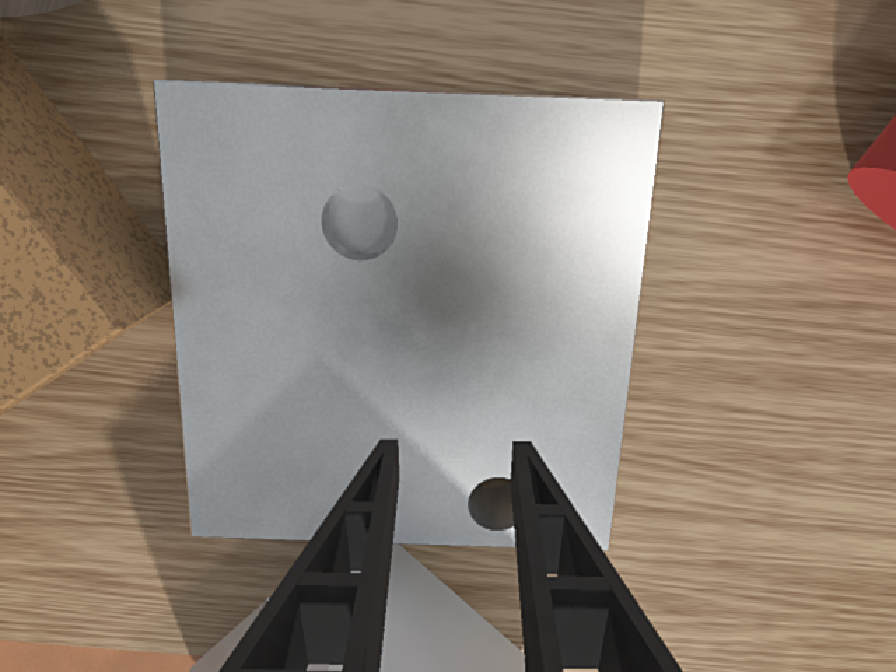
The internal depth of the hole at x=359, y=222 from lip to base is 0.009 m.
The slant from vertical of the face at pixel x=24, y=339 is 90 deg.
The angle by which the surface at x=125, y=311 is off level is 90 deg.
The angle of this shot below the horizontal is 73 deg.
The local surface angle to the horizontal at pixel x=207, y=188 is 0 deg.
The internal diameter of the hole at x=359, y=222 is 0.018 m.
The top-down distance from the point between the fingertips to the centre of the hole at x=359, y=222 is 0.039 m.
